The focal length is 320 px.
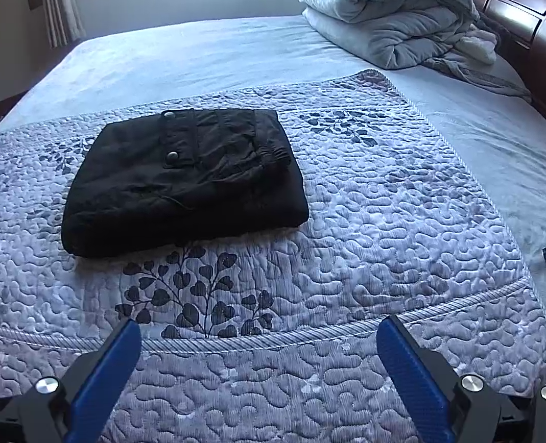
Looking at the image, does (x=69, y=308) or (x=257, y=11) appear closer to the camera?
(x=69, y=308)

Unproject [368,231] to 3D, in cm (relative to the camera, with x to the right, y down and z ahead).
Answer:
(13.3, 1.4, 42.3)

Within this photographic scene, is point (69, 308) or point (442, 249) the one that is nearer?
point (69, 308)

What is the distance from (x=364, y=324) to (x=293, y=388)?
0.378ft

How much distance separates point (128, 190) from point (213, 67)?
0.722 meters

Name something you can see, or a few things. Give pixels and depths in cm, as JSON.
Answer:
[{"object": "quilted lilac bedspread", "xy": [387, 230], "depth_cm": 42.4}]

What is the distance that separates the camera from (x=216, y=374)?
0.305m

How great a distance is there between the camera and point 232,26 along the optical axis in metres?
1.268

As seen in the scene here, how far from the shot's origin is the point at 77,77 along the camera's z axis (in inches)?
37.41

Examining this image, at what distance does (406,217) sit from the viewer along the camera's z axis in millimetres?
441

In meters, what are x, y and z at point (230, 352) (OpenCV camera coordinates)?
(-0.046, 0.145, 0.322)

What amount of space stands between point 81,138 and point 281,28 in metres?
1.017

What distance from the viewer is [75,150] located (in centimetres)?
59.4

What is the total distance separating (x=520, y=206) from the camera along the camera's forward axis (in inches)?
18.14

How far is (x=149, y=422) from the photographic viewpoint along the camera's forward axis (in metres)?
0.263

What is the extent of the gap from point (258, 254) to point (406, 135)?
42.5 centimetres

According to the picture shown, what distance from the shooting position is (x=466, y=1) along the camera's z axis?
2.543 ft

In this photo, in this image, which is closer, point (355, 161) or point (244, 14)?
point (355, 161)
